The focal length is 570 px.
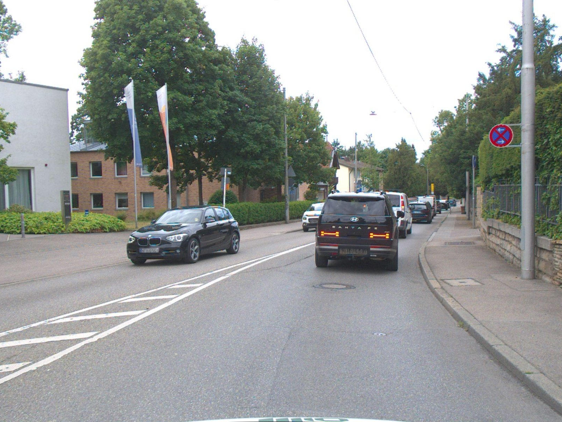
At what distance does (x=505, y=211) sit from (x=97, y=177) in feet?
158

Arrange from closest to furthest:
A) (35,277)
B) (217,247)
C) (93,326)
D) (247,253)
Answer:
1. (93,326)
2. (35,277)
3. (217,247)
4. (247,253)

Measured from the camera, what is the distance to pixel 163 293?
370 inches

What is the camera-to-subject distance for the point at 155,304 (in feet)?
28.0

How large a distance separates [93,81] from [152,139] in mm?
4728

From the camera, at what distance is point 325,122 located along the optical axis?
51.5 meters

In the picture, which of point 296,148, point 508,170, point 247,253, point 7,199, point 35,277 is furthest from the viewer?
point 296,148

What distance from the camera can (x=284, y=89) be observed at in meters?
38.7

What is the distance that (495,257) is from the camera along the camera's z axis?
14.1 m

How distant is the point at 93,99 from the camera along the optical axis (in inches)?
1203

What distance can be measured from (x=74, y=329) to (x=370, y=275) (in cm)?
695

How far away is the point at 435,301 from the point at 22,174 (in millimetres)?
26854

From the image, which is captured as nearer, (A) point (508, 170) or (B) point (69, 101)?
(A) point (508, 170)

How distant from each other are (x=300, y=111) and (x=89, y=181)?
74.8 feet

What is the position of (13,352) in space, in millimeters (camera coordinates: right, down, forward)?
(-2759, 1387, 5818)

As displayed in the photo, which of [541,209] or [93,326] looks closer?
[93,326]

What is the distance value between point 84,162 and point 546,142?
52.3 metres

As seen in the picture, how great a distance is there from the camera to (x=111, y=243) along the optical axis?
2207 cm

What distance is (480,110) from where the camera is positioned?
3642 centimetres

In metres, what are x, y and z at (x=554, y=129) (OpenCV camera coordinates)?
(4.72, -1.33, 9.84)

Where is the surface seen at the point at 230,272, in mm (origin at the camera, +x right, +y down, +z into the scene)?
(-1069, 1256, 12102)

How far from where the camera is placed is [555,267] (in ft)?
31.9

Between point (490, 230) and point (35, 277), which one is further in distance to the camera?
point (490, 230)
